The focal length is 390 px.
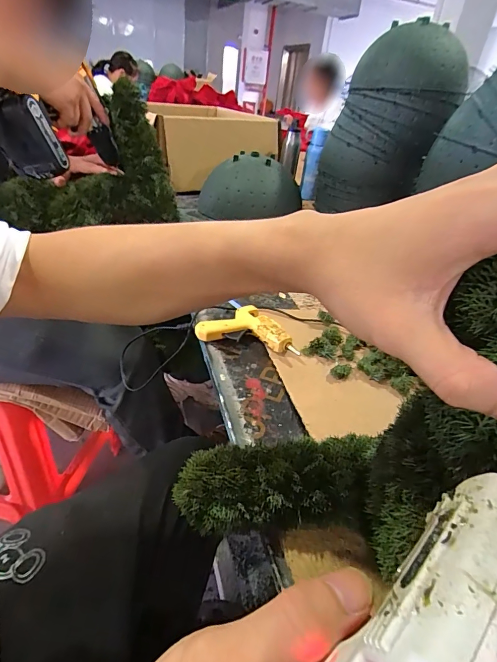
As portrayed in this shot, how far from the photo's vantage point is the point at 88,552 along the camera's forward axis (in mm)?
418

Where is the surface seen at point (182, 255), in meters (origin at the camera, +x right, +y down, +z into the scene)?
(-0.042, -0.048, 0.243)

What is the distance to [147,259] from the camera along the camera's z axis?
258 mm

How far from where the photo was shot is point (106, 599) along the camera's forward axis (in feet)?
1.27

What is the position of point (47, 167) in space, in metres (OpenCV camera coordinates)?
(-0.305, -0.248, 0.583)

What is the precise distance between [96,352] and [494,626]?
66.3cm

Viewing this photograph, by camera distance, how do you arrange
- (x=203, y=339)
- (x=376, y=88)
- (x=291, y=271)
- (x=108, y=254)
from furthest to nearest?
(x=376, y=88), (x=203, y=339), (x=108, y=254), (x=291, y=271)

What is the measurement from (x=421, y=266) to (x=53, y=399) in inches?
30.96

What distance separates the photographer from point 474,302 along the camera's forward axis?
6.19 inches

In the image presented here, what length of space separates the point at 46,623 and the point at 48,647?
0.02 metres

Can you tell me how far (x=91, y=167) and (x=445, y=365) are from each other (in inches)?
32.15

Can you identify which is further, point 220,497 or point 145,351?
point 145,351

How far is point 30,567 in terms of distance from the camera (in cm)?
39.8

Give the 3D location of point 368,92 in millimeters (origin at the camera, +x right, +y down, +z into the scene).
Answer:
(304, -604, 974)

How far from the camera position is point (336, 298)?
0.18 m

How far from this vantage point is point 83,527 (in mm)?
442

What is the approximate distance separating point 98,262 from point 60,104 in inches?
18.26

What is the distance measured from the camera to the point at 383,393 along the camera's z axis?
0.51 meters

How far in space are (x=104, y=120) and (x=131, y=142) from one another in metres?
0.07

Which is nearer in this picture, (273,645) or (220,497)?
(273,645)

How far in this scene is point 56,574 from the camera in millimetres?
396

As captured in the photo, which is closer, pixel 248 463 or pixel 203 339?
pixel 248 463

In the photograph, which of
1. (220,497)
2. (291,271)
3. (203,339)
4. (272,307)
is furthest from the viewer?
(272,307)
